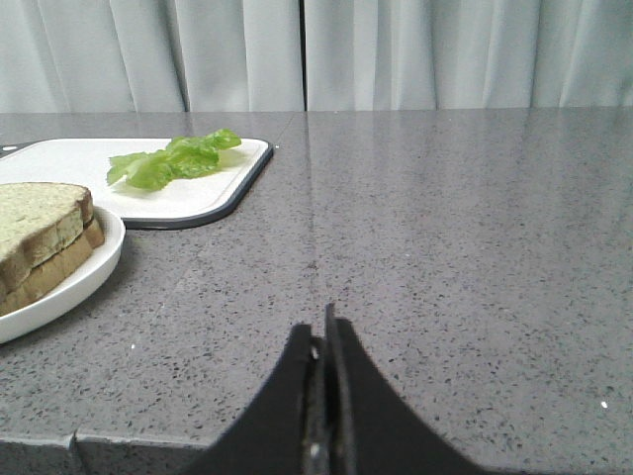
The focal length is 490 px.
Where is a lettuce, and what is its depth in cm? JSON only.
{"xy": [173, 161], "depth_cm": 48.6}
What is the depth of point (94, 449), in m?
0.206
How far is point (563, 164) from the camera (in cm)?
49.3
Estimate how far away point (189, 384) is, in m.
0.229
